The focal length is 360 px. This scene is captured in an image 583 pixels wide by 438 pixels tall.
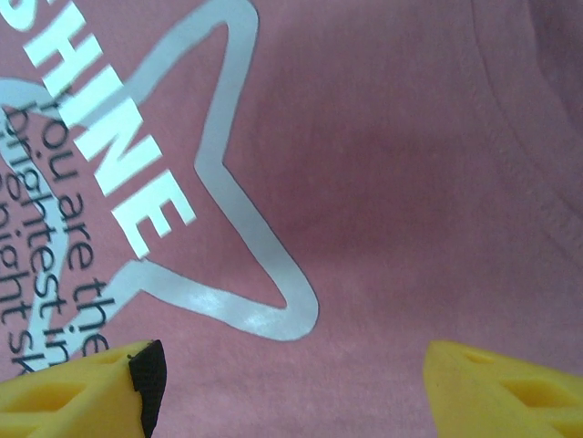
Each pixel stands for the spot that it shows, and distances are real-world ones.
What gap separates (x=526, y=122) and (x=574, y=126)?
0.014 metres

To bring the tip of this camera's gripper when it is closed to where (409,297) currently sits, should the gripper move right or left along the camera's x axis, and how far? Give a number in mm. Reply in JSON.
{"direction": "right", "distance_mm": 41}

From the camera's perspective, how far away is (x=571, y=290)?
0.114 m

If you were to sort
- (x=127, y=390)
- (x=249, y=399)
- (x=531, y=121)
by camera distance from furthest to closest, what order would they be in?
(x=249, y=399), (x=531, y=121), (x=127, y=390)

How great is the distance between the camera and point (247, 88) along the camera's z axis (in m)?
0.138

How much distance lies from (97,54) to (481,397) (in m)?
0.182

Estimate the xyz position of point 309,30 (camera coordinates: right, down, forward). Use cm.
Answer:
(0.7, -7.2, 13.3)

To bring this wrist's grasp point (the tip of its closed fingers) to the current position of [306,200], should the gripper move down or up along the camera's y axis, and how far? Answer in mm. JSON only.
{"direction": "up", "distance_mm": 44}

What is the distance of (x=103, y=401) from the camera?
6.6 cm

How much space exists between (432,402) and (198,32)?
152 millimetres

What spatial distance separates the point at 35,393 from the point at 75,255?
0.102 meters

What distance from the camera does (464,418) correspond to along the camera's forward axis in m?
0.074

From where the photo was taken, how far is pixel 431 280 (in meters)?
0.124

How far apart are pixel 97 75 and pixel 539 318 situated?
0.638 ft

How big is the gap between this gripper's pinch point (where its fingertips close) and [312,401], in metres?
0.052

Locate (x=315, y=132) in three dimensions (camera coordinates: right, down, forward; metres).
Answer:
(0.009, -0.033, 0.133)

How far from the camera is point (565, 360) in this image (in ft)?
0.376

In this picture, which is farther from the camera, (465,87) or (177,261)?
(177,261)

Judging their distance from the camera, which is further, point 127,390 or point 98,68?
point 98,68

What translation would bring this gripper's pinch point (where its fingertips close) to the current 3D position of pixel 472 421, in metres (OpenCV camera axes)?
(0.035, 0.004, -0.023)

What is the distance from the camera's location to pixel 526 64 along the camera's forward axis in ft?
0.382

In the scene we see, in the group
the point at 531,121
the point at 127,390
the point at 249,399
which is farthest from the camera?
the point at 249,399

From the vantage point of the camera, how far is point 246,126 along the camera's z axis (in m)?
0.139

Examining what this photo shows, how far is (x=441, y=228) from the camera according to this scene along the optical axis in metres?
0.123

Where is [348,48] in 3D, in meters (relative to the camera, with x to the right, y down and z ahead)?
(0.021, -0.063, 0.130)

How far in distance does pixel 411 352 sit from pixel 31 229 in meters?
0.171

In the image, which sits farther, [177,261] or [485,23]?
[177,261]
